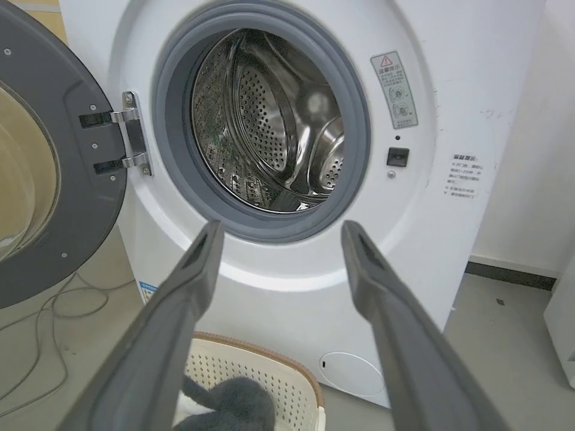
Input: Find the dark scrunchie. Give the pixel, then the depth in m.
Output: I can't tell, because I don't see any dark scrunchie.
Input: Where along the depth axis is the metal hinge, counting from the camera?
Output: About 0.481 meters
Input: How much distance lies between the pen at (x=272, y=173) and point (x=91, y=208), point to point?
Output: I don't see a pen.
